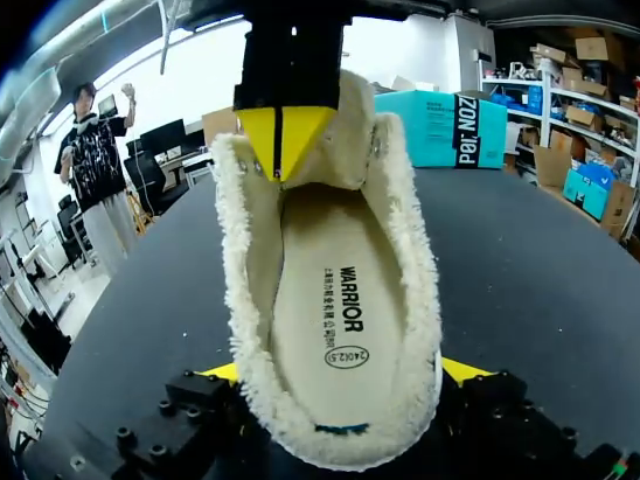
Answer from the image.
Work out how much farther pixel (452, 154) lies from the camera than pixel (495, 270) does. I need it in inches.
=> approximately 9.4 inches
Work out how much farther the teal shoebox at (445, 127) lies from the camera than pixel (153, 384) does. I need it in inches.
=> approximately 10.2 inches
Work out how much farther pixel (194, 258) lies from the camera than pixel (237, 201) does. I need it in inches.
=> approximately 5.0 inches
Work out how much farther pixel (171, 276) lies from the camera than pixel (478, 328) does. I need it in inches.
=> approximately 3.6 inches
